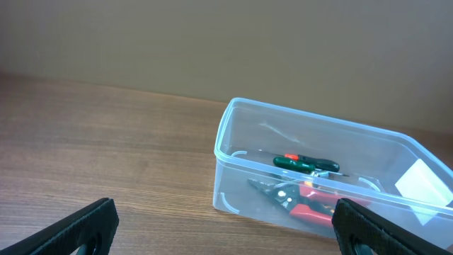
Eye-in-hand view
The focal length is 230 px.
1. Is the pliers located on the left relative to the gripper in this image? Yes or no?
No.
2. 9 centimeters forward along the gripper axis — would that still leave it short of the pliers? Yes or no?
Yes.
